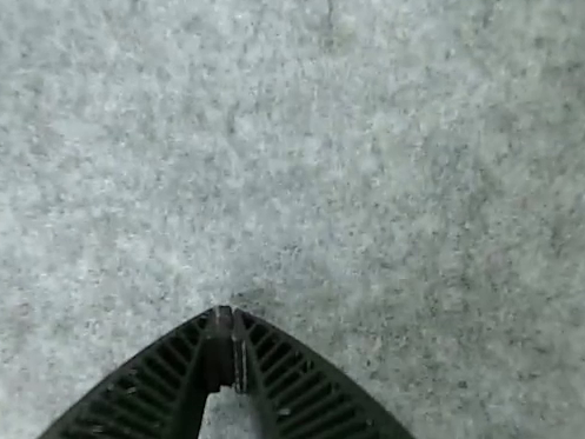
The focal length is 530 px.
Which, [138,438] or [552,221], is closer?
[138,438]

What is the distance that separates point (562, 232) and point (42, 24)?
157mm

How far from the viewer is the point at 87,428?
0.087 m

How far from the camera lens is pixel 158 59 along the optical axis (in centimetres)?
15.5

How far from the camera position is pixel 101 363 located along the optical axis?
0.154 m

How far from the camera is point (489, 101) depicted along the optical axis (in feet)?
0.473

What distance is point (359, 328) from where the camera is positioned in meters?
0.147

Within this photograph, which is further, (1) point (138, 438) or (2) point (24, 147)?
(2) point (24, 147)

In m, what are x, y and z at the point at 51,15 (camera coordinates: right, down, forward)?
(-0.072, -0.061, 0.159)

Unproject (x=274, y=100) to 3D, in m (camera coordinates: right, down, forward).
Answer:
(-0.005, -0.033, 0.151)

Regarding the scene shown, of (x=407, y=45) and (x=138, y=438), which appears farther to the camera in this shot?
(x=407, y=45)

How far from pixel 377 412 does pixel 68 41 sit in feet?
0.444

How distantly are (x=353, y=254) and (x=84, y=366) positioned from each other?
0.282ft

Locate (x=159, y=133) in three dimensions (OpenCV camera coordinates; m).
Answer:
(-0.039, -0.025, 0.155)

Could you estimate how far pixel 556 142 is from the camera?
14.3 centimetres

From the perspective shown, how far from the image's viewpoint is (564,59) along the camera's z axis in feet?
0.468

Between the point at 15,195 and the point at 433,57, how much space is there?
0.415ft

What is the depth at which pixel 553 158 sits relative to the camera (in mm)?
143

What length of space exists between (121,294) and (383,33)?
10.4cm

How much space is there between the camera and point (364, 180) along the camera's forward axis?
0.148 m

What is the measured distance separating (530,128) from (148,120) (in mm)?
103
